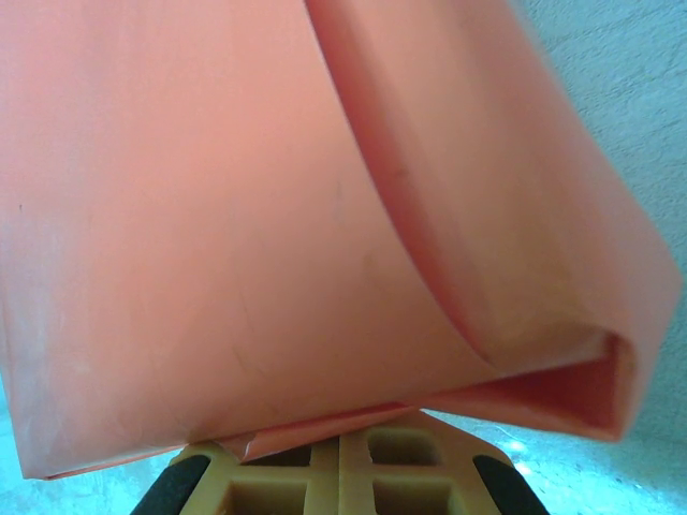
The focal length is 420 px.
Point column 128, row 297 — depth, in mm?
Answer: 76 mm
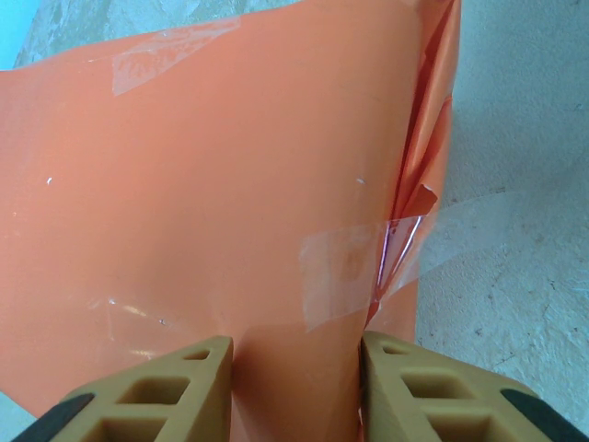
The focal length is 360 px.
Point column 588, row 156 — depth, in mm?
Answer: 124 mm
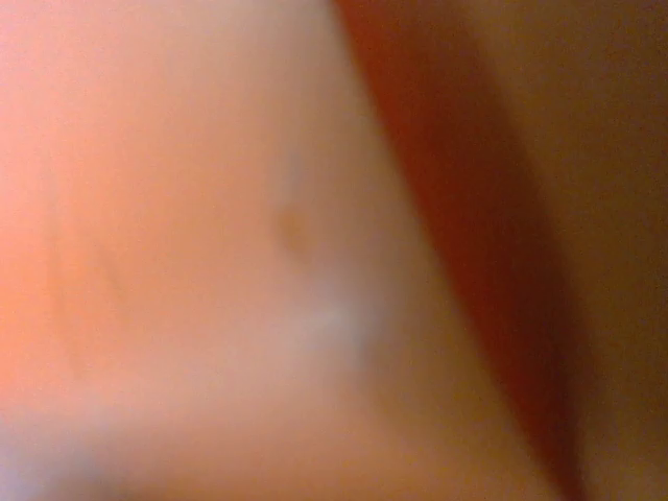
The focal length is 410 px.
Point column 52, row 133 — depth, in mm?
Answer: 153 mm
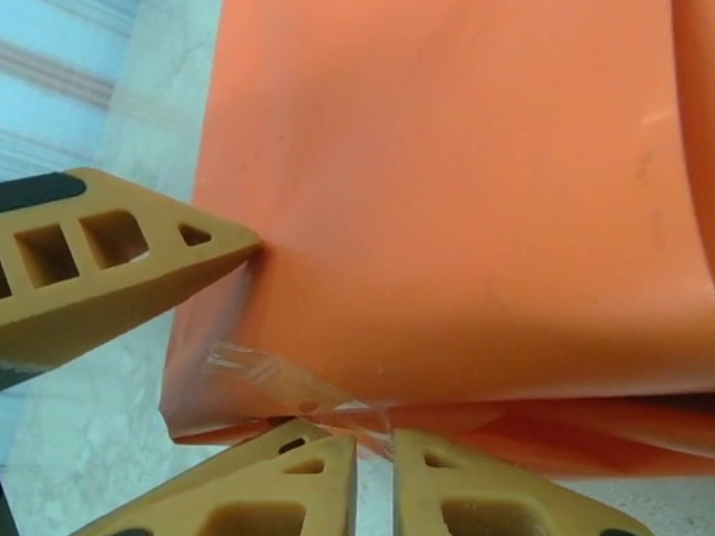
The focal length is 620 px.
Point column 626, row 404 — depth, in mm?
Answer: 78 mm
